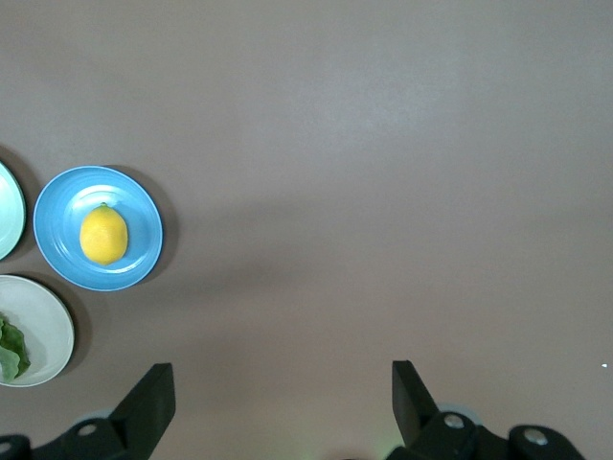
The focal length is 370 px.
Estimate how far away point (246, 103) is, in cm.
54.7
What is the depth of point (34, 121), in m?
0.550
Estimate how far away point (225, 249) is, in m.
0.594
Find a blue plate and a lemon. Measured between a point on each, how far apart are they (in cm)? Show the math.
Blue plate: pixel (58, 219), depth ≈ 57.0 cm
Lemon: pixel (104, 236), depth ≈ 53.0 cm
Gap across the image ≈ 9.7 cm
Depth gap = 57.0 − 53.0 = 4.0 cm
Distance = √(gap across the image² + depth gap²) = √(9.7² + 4.0²) = 10.5 cm
